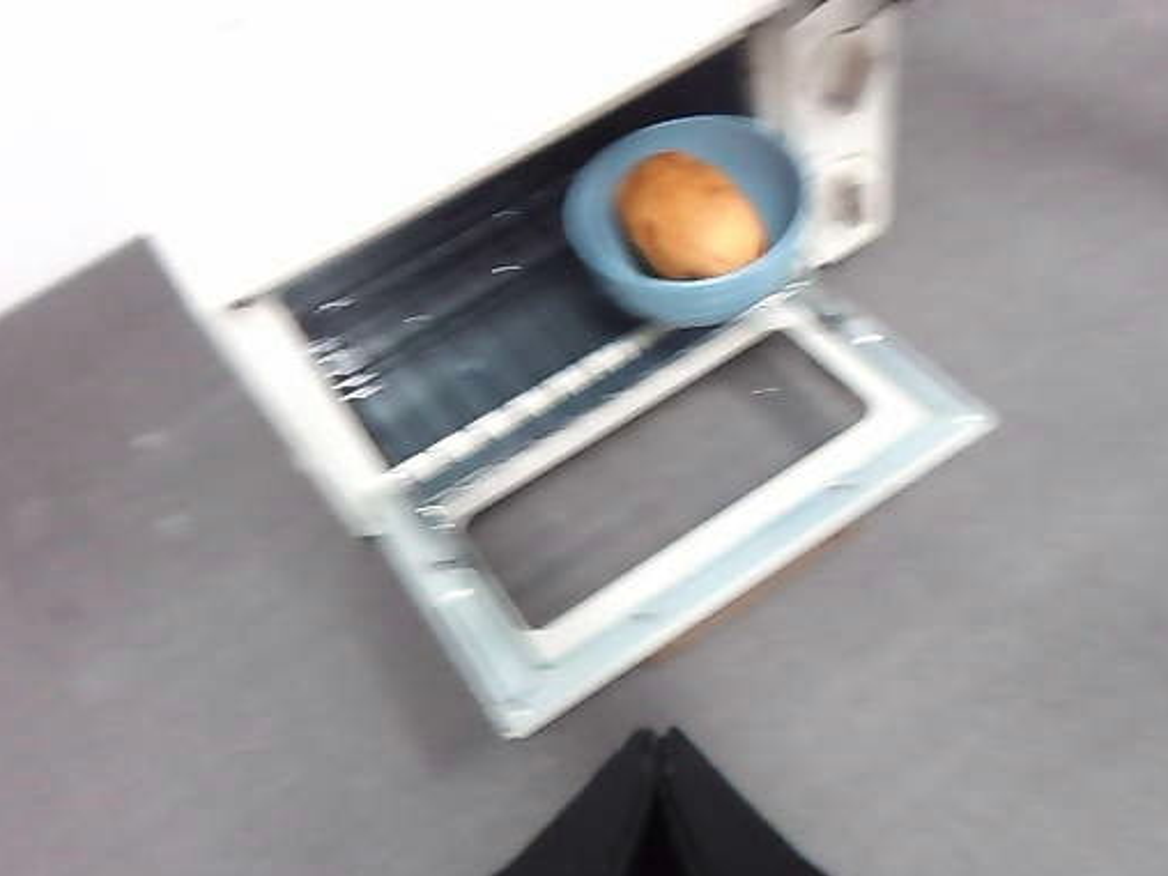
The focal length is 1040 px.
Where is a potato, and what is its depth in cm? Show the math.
Pixel: (693, 224)
Edges: (652, 157), (722, 273)
Apparent size = sqrt((722 - 652)**2 + (273 - 157)**2) = 135 px
Actual size ~ 7.2 cm
Distance from the camera = focal length * actual size / apparent size = 1040 * 7.2 / 135 = 55.5 cm
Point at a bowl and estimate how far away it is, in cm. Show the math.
Pixel: (748, 150)
Edges: (596, 277), (791, 156)
Apparent size = sqrt((791 - 596)**2 + (277 - 156)**2) = 229 px
Actual size ~ 11.7 cm
Distance from the camera = focal length * actual size / apparent size = 1040 * 11.7 / 229 = 53.1 cm
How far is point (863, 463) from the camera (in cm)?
52.7
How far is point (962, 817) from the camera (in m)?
0.473
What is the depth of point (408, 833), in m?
0.505
